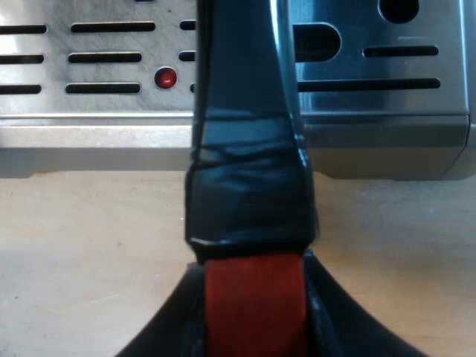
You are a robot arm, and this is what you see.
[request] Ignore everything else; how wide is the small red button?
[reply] 1.0 centimetres
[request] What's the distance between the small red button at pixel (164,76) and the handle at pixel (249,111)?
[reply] 13.6 centimetres
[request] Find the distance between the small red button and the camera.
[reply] 22.0 centimetres
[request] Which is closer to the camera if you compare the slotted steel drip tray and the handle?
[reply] the handle
